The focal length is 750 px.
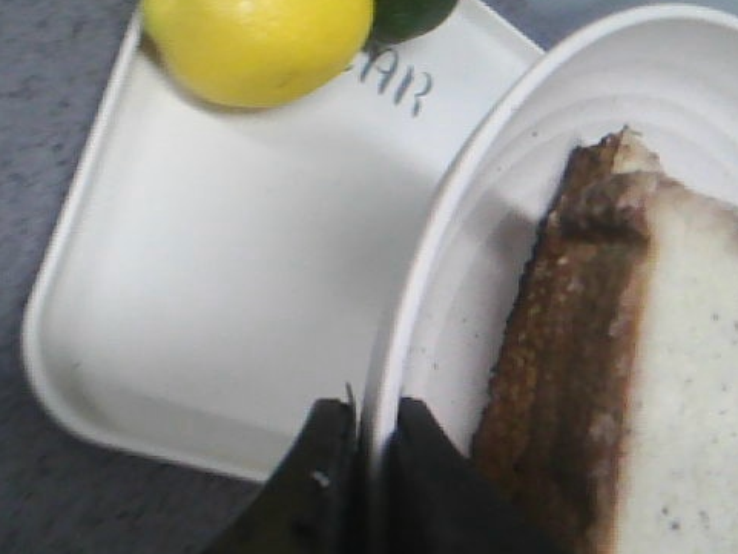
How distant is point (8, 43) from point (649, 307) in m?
0.220

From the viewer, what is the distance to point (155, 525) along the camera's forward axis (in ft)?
0.760

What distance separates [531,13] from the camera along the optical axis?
0.470m

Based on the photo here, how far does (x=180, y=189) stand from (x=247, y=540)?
0.208 meters

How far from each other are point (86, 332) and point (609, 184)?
0.544 feet

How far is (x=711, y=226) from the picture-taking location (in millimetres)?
134

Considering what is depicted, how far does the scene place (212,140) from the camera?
284 millimetres

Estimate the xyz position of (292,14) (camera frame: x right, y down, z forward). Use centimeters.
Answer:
(-2.6, -8.8, 25.2)

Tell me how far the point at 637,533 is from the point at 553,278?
5.0 centimetres

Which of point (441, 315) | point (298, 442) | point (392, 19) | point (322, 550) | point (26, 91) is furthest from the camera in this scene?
point (392, 19)

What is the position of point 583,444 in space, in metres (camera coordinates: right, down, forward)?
(0.035, 0.027, 0.124)

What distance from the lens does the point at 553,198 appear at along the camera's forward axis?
0.550 ft

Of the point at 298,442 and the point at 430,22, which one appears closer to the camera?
the point at 298,442

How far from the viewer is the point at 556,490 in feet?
0.408

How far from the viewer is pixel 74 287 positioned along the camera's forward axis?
0.235 m

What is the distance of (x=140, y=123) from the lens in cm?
26.7

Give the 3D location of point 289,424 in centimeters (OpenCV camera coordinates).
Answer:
(-2.9, 5.3, 27.1)

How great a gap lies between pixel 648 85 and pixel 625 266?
0.068 metres

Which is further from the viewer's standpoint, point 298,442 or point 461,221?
point 461,221

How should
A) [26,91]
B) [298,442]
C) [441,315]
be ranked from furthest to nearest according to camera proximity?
1. [26,91]
2. [441,315]
3. [298,442]

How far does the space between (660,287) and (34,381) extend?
16.7cm

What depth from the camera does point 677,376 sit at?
127 millimetres

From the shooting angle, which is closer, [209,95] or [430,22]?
[209,95]
